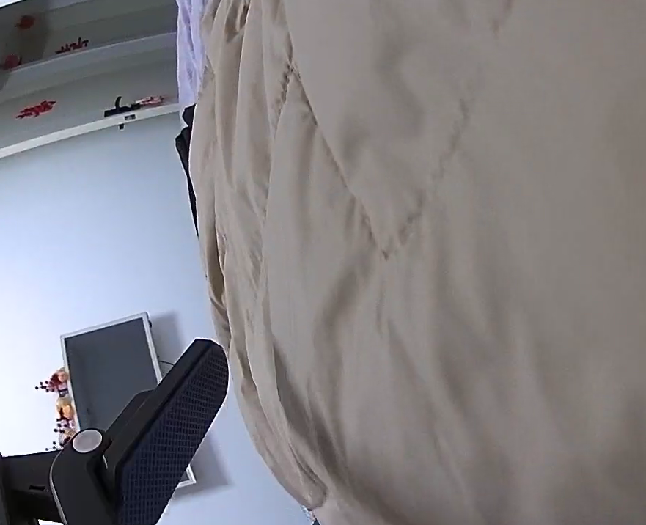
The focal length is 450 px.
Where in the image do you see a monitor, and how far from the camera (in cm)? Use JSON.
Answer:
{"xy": [109, 366], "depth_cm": 172.7}

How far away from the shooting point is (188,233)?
2105 millimetres

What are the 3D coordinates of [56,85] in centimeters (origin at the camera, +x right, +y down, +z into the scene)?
(-184.0, -107.6, 246.1)

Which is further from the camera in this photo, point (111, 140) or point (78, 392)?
point (111, 140)

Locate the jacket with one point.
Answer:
(574, 154)

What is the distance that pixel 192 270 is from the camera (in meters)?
2.026

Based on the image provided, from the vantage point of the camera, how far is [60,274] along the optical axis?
74.43 inches

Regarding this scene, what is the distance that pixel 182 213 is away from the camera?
214.2cm

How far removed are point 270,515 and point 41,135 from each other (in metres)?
2.140

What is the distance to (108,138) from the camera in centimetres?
223.3

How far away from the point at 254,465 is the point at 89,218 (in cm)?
137.2

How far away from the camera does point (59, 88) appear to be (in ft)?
7.939

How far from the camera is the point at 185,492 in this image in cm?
156.1

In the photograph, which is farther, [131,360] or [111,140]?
[111,140]

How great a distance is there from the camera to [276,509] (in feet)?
5.216

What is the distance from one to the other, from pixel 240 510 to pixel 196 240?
120.8 cm

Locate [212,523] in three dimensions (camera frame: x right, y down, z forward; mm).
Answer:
(-476, 1011, 1518)

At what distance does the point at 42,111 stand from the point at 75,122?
1.379 feet
